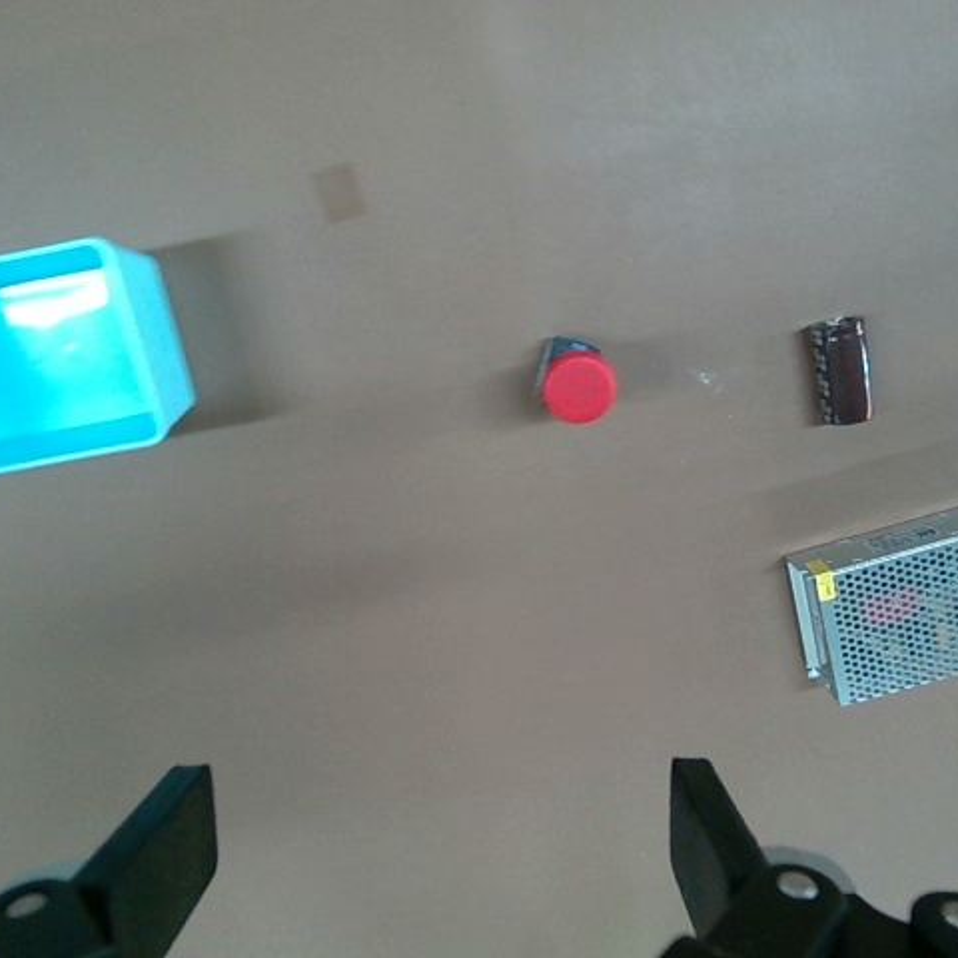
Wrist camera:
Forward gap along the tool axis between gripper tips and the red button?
0.253 metres
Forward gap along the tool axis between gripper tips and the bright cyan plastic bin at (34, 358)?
0.317 metres
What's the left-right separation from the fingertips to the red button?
right 0.054 metres
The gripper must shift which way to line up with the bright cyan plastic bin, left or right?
left
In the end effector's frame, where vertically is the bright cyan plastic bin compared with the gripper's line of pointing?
up 0.114 metres
